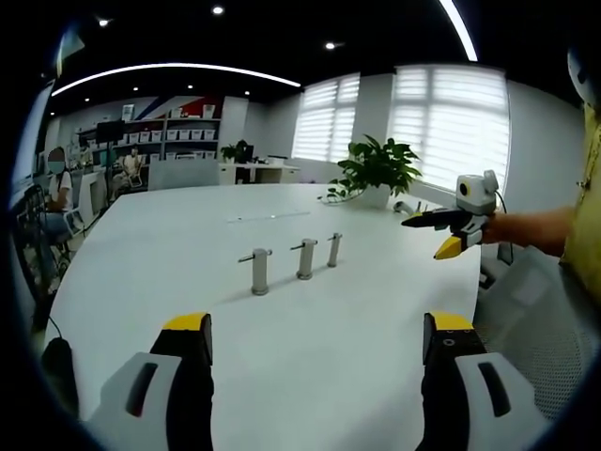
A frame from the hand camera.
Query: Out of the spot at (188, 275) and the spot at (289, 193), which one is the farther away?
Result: spot at (289, 193)
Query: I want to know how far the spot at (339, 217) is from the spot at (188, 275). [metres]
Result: 0.529
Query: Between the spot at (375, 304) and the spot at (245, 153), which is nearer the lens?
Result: spot at (375, 304)
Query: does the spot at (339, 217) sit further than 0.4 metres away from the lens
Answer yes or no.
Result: yes
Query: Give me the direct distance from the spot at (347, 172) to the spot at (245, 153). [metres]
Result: 3.164
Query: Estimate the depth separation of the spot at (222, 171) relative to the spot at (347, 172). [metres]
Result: 1.737
